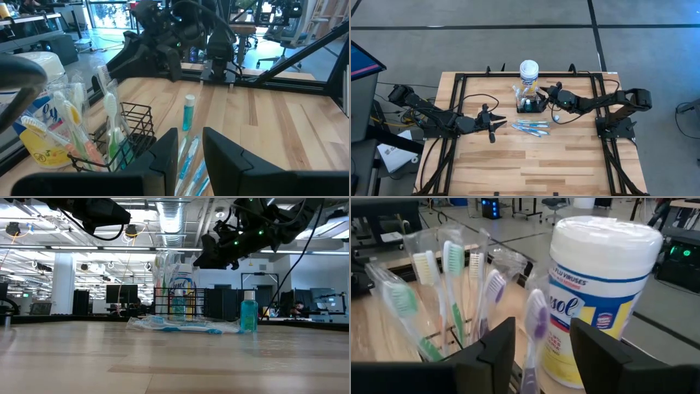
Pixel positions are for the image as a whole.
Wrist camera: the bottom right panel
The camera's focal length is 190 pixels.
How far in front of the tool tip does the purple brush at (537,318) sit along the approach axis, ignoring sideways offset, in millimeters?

Around 5 millimeters forward.

